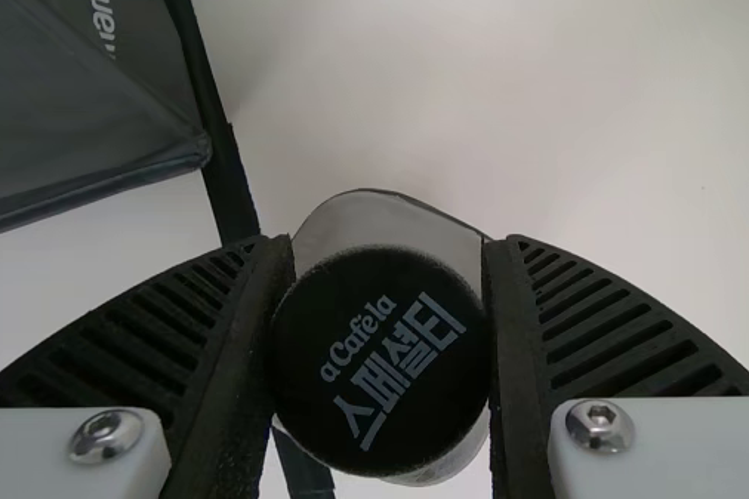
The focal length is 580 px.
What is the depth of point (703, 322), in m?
0.287
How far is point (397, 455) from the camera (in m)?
0.094
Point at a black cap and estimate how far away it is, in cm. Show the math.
Pixel: (381, 347)
Endpoints: (373, 474), (386, 248)
Span in the image = √((386 - 373)² + (474 - 248)²) = 226 px
Actual span ≈ 3.7 cm
Depth = focal length · actual span / span in the image = 580 · 3.7 / 226 = 9.5 cm
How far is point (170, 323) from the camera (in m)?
0.090
